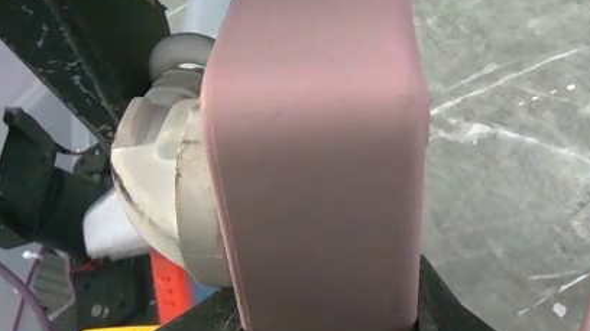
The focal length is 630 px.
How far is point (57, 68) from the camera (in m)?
0.115
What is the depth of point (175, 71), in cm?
12.3
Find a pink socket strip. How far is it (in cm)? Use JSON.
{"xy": [317, 94], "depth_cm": 7.3}
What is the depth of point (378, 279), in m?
0.090
